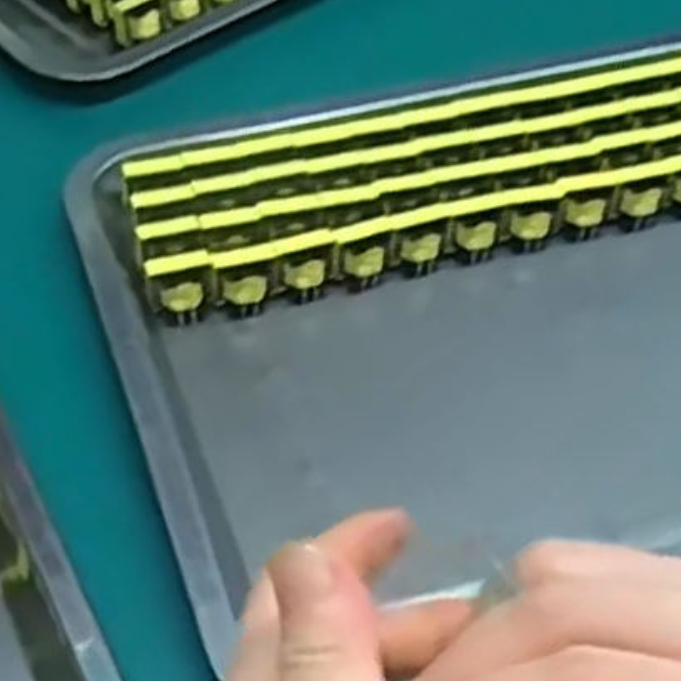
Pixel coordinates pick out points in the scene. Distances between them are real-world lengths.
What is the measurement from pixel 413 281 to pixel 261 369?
0.08 meters

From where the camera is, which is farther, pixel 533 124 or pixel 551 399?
pixel 533 124

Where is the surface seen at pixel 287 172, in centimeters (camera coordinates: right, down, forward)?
(-2.2, -6.9, 48.9)

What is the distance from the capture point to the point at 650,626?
9.02 inches

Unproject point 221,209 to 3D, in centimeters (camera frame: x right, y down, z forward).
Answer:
(-4.8, -5.2, 47.3)

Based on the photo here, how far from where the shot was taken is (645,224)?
1.663 ft

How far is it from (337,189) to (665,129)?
0.15 metres

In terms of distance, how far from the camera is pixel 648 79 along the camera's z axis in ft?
1.80

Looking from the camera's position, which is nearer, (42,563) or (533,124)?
(42,563)

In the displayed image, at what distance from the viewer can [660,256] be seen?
501 mm

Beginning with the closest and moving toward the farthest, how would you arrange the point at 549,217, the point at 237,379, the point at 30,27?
the point at 237,379 → the point at 549,217 → the point at 30,27

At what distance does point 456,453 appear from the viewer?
42.2cm

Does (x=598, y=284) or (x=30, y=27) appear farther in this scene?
(x=30, y=27)

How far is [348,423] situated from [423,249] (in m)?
0.09

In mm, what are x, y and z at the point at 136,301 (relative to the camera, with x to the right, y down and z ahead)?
(-78, -15, 442)

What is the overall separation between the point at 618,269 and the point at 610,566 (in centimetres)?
26.8

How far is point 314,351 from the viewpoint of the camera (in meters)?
0.45

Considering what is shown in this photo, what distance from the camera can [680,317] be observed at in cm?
48.2

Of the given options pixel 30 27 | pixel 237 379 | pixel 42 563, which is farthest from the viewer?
pixel 30 27

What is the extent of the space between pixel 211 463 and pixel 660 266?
214 millimetres

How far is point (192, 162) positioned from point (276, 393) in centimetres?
11.3

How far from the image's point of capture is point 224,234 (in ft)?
1.52

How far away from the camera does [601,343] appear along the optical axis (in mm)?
468
